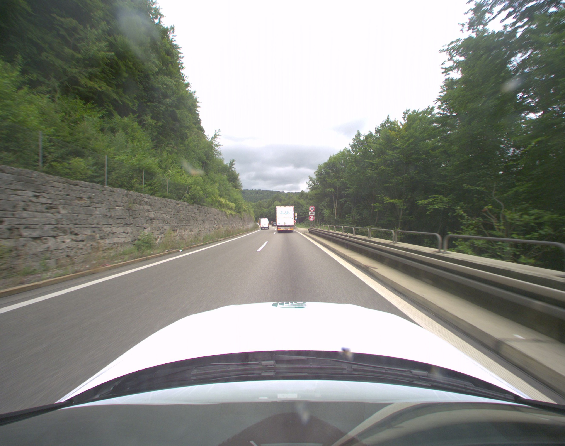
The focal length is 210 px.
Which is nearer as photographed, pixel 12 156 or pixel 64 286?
pixel 64 286

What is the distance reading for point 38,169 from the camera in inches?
282

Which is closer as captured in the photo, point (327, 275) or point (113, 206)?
point (327, 275)

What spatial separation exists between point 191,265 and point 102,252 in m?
3.18

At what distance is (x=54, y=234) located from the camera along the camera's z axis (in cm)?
676

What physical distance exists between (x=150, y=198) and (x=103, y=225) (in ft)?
12.8

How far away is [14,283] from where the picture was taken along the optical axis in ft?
16.6

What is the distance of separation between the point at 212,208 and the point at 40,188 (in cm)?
1634

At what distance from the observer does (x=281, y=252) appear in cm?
1078

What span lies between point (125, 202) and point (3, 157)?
13.1 ft

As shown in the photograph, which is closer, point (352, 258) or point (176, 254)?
point (352, 258)

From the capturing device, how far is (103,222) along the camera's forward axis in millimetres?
8706

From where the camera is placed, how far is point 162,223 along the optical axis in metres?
12.8

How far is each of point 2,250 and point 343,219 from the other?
91.4 ft

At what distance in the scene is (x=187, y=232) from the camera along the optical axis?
51.2 feet

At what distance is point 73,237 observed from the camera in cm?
729

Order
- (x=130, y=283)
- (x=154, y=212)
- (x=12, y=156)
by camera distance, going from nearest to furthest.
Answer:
1. (x=130, y=283)
2. (x=12, y=156)
3. (x=154, y=212)

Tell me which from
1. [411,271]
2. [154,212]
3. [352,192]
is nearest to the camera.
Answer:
[411,271]

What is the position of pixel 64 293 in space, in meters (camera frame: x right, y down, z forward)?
(-5.03, 1.61, 4.78)

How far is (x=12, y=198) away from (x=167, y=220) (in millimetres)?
7470

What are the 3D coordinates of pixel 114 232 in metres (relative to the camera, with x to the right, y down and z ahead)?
(-7.41, 0.47, 9.13)

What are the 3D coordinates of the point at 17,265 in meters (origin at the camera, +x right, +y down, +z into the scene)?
(-7.15, 1.15, 5.63)

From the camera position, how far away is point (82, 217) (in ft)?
25.6
